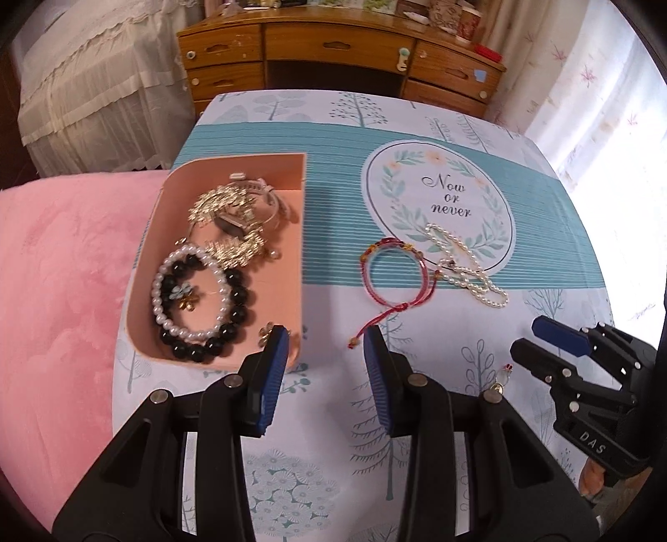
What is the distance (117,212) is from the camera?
1.248ft

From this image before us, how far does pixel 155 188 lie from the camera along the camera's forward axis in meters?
0.413

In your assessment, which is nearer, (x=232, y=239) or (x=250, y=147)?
(x=232, y=239)

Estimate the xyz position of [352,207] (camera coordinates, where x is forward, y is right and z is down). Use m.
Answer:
(0.250, 0.025, -0.055)

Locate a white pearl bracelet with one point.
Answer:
(189, 292)

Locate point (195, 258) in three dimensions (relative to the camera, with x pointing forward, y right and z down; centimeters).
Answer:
(19.7, -11.1, -0.4)

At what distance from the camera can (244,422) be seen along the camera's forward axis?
64 millimetres

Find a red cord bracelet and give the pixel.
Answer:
[396, 271]

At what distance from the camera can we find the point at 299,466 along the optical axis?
0.144m

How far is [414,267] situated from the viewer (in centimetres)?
22.4

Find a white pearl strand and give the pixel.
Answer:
(467,267)

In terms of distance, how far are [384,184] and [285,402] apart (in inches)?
9.22

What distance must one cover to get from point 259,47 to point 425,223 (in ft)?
2.826

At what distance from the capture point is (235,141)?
11.41 inches

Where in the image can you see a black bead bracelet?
[224,334]

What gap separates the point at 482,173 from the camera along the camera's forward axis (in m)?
0.302

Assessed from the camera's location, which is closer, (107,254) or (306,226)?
(306,226)

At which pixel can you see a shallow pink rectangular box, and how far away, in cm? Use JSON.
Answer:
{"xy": [233, 267], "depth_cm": 19.6}

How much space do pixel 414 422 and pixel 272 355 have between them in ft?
0.193

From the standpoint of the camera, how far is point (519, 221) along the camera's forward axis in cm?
26.7

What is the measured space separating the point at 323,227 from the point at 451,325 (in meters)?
0.146

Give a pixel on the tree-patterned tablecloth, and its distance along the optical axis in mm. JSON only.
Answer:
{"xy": [334, 417], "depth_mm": 164}

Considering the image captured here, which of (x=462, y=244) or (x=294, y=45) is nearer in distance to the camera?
(x=462, y=244)
